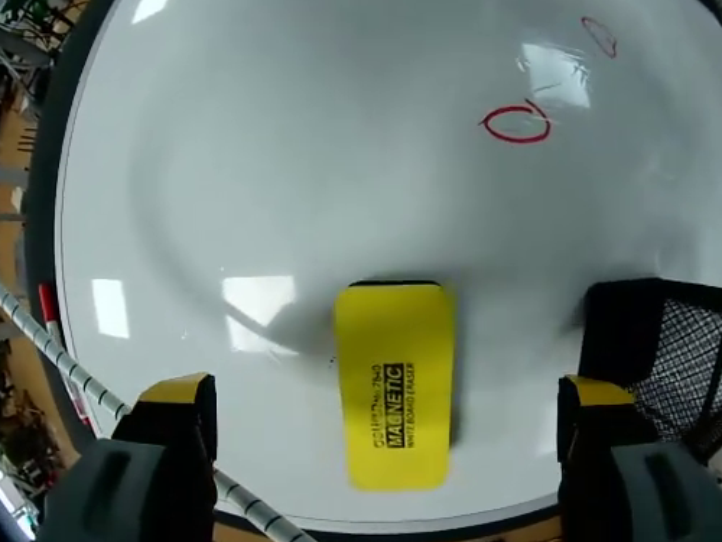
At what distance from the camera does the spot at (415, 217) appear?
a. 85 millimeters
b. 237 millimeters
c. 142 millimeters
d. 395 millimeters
c
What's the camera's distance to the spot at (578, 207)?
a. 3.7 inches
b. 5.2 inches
b
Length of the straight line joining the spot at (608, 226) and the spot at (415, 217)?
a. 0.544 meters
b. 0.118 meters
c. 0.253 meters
b
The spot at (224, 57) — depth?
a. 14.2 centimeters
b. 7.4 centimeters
a
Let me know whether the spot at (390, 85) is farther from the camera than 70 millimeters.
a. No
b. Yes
b
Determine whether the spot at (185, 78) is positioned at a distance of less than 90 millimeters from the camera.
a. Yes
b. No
b
